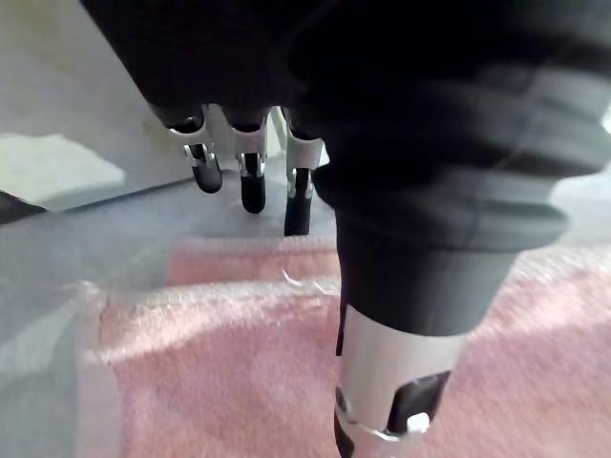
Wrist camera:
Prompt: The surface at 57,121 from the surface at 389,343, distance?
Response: Best guess: 155 mm.

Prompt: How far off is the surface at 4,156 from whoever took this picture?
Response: Around 134 mm.

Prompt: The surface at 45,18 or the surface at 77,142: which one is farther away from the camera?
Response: The surface at 77,142, it's more distant.

